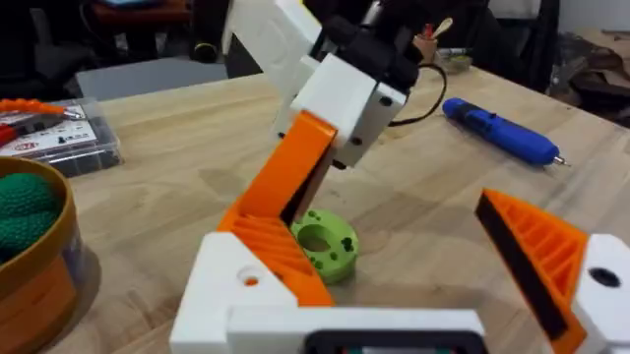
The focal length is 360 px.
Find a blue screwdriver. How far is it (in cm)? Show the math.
Position in the image: (522, 142)
Opposite edges: (443, 103), (566, 164)
Size in the image = √((566 − 443)² + (164 − 103)²) = 137 px
Real size ≈ 22.3 cm
Distance = focal length × real size ÷ size in the image = 360 × 22.3 ÷ 137 = 58.6 cm
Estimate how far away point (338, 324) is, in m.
0.083
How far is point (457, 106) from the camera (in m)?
0.653
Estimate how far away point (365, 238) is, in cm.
40.3
